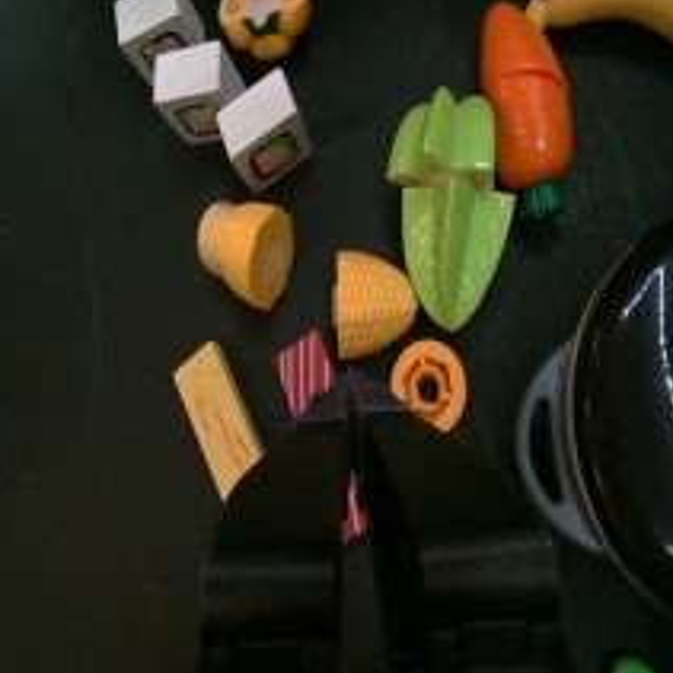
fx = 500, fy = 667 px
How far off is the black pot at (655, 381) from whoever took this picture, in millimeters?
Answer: Depth: 158 mm.
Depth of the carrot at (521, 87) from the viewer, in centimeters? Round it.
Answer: Looks like 22 cm.
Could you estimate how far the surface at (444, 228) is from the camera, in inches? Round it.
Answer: About 8 in from the camera.
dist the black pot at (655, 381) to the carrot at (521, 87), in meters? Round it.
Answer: That's roughly 0.11 m.
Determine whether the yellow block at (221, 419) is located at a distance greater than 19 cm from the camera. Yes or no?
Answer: Yes
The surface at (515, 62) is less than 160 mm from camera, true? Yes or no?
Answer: No
